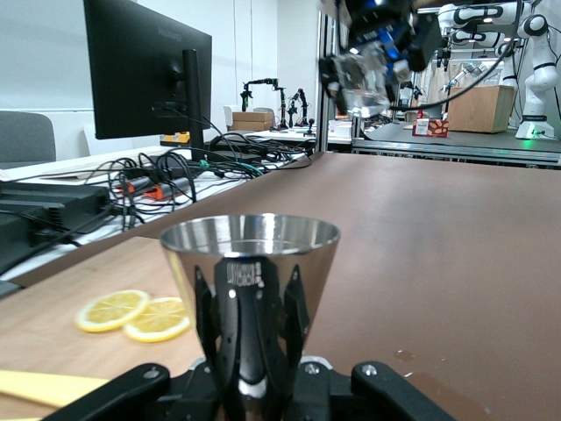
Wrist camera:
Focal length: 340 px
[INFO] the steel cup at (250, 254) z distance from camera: 7.1 centimeters.
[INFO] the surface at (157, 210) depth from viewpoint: 64.2 centimeters.
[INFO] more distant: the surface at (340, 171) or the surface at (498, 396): The surface at (340, 171).
